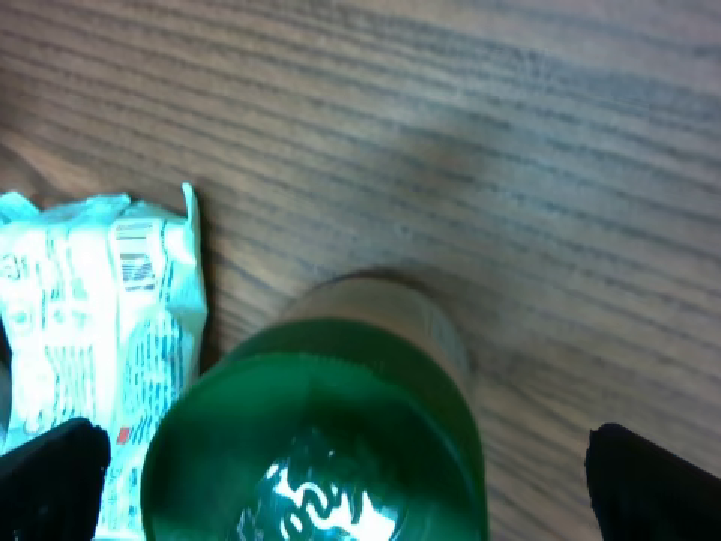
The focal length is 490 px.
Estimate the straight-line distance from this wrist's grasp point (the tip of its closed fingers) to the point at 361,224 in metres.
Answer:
0.084

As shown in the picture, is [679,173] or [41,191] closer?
[679,173]

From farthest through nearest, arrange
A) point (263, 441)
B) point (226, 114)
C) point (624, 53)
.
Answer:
1. point (226, 114)
2. point (624, 53)
3. point (263, 441)

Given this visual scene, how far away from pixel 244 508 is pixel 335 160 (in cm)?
10.9

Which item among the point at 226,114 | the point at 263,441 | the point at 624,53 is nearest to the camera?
the point at 263,441

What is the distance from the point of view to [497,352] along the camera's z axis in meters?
0.161

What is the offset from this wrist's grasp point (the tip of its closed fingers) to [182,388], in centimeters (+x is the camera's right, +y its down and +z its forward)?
(-5.6, 0.3, 6.1)

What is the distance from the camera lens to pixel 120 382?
160mm

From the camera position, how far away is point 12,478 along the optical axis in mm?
70

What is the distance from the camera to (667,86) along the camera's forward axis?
14.2 centimetres

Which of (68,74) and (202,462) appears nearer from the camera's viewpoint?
(202,462)

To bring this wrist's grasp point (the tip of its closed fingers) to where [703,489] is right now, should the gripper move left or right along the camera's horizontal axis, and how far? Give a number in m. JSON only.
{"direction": "right", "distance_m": 0.048}

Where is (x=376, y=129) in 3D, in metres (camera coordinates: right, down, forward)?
(0.005, -0.045, 0.158)

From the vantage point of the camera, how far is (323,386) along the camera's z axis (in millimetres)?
81

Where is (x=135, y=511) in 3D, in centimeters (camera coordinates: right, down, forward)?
(-7.0, 7.5, 15.1)

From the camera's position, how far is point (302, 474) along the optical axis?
0.085 metres

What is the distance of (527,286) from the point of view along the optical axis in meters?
0.157

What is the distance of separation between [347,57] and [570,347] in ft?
0.386

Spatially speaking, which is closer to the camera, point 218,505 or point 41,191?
point 218,505

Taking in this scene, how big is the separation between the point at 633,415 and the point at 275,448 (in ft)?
0.414

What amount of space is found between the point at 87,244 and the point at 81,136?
4.6cm

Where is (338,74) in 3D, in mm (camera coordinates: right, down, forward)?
(-7, -64, 157)

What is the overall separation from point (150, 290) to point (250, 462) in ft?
0.294

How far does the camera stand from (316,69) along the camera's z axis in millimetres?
158

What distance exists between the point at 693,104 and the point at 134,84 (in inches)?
7.08

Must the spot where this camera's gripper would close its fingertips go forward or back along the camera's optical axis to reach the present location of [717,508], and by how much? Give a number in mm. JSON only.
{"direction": "back", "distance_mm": 32}

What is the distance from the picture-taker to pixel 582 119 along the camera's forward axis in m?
0.147
